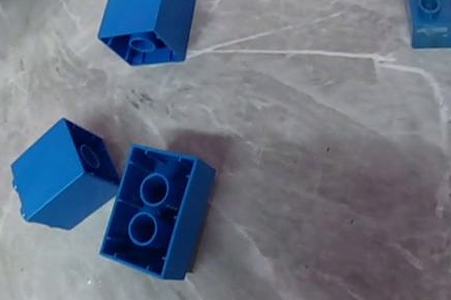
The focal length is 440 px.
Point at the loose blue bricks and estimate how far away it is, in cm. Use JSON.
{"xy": [156, 210], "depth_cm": 17.1}
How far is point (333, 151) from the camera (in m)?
0.169
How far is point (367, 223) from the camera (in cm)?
15.7
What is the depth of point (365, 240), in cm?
15.6
